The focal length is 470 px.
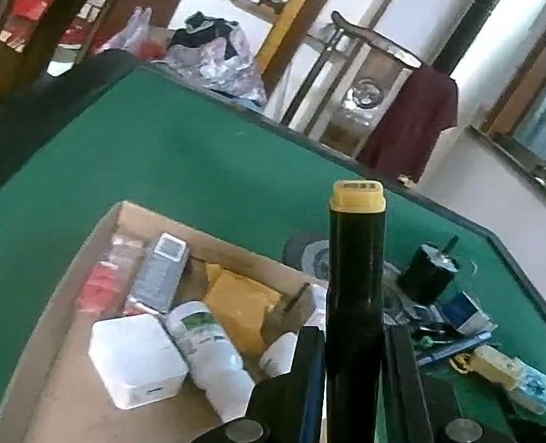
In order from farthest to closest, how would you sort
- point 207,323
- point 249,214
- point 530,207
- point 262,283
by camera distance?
point 530,207 → point 249,214 → point 262,283 → point 207,323

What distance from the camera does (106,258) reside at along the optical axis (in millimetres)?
314

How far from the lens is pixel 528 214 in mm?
1631

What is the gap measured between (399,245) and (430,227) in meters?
0.17

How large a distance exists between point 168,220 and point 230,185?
0.672 feet

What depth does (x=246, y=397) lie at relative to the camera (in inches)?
9.72

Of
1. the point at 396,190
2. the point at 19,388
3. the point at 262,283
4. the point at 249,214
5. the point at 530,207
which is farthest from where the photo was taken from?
the point at 530,207

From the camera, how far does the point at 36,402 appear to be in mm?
205

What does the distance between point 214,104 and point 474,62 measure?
1.58m

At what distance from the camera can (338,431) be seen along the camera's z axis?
0.11 meters

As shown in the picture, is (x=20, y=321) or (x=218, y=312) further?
(x=218, y=312)

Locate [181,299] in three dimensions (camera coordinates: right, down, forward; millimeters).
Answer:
(-66, 55, 326)

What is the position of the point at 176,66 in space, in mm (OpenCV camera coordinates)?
(-424, -648, 1864)

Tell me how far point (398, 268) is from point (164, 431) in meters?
0.42

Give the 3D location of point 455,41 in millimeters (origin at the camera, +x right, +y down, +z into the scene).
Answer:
(793, -817, 1856)

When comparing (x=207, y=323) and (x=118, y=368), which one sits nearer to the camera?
(x=118, y=368)

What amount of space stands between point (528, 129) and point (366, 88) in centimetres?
108.4

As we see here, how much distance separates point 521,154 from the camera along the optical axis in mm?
1864

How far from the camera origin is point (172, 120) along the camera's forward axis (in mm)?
619

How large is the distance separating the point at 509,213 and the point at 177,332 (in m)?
1.78

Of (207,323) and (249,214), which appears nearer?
(207,323)

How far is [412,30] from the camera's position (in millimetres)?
2109

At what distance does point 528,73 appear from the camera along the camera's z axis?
1.89 meters
